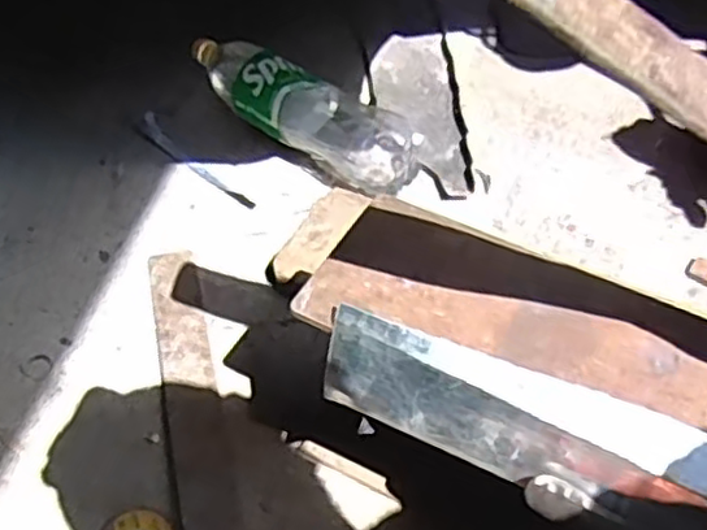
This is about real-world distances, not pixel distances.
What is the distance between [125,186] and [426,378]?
0.60 meters

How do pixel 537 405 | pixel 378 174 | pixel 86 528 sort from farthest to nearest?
pixel 378 174
pixel 86 528
pixel 537 405

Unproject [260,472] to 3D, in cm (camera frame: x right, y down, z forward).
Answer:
(-8.6, 19.2, 73.3)

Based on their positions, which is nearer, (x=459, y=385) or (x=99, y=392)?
(x=459, y=385)

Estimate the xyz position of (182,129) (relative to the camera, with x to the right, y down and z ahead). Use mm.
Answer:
(-210, -165, 1029)

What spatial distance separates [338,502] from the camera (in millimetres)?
719

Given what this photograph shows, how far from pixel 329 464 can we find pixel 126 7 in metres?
0.72

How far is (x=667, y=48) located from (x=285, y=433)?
539mm

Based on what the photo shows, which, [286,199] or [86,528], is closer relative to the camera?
[86,528]

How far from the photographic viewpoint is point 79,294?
0.89 metres

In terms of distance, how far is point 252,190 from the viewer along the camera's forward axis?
0.97 meters

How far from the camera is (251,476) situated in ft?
2.40

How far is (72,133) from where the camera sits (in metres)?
1.09

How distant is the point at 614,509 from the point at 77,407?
1.804ft

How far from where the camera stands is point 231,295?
876mm

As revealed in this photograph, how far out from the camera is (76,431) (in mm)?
789

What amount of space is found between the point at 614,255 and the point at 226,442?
46.3 centimetres

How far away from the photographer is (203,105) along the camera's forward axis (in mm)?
1044

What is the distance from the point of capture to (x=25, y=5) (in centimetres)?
111.8

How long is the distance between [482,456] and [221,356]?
0.38 m

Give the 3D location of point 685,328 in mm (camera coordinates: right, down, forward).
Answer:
(218, 41, 517)

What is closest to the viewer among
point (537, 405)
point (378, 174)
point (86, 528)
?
point (537, 405)

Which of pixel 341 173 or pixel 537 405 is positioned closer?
pixel 537 405
